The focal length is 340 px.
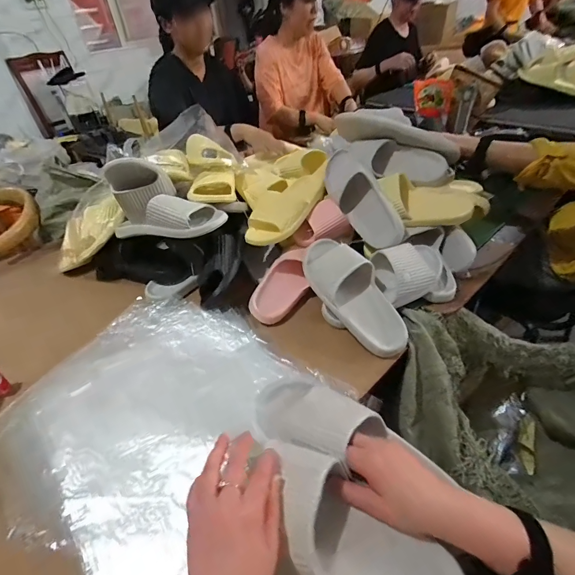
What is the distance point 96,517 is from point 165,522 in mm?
82

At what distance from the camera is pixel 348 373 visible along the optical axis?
57.0 cm

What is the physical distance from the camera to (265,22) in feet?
5.129

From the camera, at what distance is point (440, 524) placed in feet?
1.110

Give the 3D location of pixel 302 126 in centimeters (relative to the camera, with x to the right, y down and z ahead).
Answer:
(6.9, -75.3, 159.7)

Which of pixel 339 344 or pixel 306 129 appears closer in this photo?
pixel 339 344

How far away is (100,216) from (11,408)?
17.70 inches

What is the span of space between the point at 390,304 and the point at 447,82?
1.186 meters

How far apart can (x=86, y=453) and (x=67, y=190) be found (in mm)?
891

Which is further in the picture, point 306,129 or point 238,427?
point 306,129

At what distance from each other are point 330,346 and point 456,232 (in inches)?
14.74

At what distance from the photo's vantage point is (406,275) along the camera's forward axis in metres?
0.629

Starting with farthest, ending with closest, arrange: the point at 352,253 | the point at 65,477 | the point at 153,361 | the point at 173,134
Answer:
the point at 173,134 > the point at 352,253 > the point at 153,361 > the point at 65,477

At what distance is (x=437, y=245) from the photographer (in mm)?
760

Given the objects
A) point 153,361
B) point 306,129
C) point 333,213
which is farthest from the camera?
point 306,129

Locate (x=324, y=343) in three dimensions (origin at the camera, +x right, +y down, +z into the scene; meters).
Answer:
(0.067, 0.102, 0.617)

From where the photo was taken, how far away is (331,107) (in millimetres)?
1729

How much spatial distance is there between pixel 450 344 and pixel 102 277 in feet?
2.674

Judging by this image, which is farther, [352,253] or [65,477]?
[352,253]

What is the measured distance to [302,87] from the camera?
168.7 cm

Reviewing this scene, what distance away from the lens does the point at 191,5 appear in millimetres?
1149

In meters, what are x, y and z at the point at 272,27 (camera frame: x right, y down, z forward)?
(-0.067, -1.182, 1.554)

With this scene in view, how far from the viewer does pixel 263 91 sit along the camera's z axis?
5.218 feet
